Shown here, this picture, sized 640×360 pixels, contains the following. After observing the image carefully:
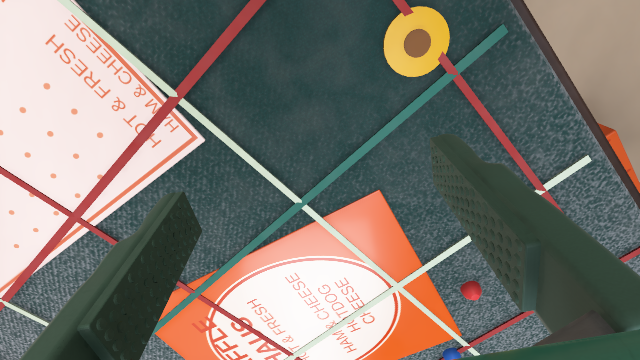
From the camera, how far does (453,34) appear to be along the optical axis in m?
0.332

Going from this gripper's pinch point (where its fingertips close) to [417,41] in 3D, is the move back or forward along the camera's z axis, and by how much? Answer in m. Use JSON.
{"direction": "forward", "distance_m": 0.181}

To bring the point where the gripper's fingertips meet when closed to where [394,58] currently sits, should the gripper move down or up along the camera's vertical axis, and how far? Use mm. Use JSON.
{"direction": "up", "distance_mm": 124}

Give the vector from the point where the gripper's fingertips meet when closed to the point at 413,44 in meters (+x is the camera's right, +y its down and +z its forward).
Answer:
(0.095, -0.134, 0.182)

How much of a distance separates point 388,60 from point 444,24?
0.197 feet

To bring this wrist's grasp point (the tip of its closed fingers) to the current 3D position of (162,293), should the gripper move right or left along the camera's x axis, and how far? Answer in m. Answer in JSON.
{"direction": "left", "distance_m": 0.049}

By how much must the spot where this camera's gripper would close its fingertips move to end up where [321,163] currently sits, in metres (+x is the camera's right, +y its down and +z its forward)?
(0.007, -0.022, 0.246)

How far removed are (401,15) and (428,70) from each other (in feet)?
0.196

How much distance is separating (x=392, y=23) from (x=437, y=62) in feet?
0.197

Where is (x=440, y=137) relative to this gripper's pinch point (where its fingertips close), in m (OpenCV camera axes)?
(0.052, -0.020, -0.012)

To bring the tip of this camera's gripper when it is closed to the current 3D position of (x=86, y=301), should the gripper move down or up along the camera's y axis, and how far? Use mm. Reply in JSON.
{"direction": "down", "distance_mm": 29}

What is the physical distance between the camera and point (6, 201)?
15.87 inches

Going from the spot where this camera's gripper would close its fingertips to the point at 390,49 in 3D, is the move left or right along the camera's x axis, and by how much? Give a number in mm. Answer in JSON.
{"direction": "right", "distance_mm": 74}

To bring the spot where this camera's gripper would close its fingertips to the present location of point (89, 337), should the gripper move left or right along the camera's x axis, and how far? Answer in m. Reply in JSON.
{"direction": "left", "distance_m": 0.053}

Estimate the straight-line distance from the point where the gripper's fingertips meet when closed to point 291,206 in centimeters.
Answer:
27.0

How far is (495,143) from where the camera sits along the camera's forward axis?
15.14 inches

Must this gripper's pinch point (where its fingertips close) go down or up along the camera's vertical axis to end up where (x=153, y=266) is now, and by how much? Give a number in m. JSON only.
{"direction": "down", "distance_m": 0.026}

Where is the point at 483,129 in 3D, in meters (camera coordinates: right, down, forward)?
(0.182, -0.056, 0.377)

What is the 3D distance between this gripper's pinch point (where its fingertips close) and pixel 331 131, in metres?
0.236

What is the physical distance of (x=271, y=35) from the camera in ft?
1.079
